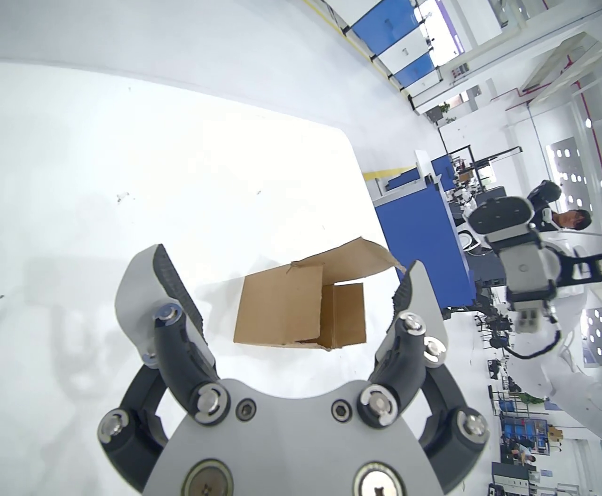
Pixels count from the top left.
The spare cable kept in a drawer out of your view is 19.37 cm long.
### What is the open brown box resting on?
A white table

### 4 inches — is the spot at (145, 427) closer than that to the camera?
Yes

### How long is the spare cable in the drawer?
19.37 cm

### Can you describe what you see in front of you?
An open brown cardboard box lies on a white tabletop, between the two fingers of my gripper. Beyond the table is a bright indoor workspace that appears tilted, with blue and white furniture, various equipment and a person in the background.

